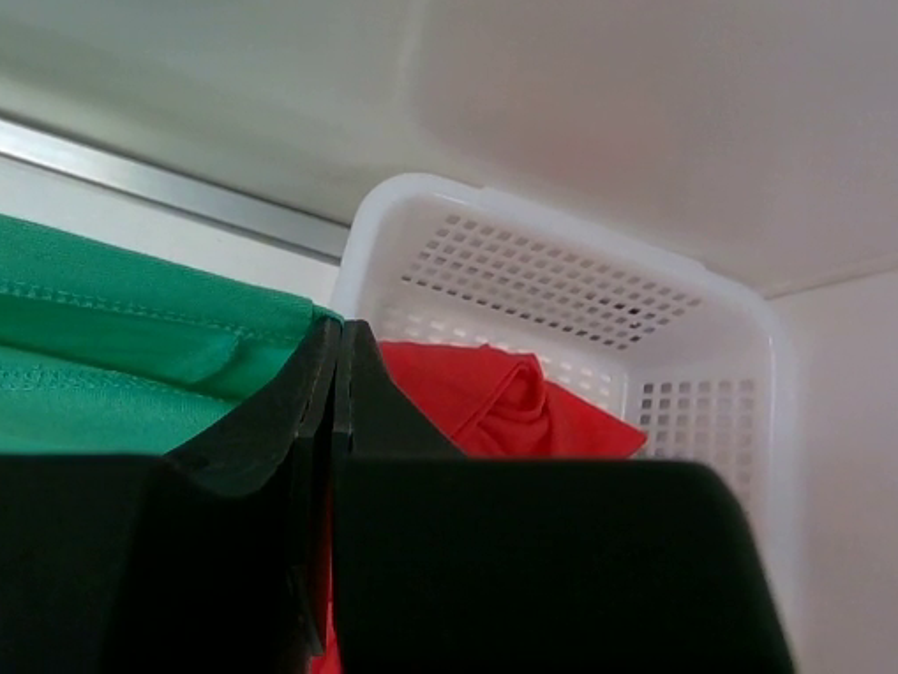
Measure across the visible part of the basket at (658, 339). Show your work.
Physical size ≈ 27.2 cm
Opposite edges: (377, 191), (793, 463)
Size in pixels = √((793 − 377)² + (463 − 191)²) = 497 px
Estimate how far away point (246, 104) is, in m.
0.357
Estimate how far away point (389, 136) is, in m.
0.355
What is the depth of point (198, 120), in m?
0.388
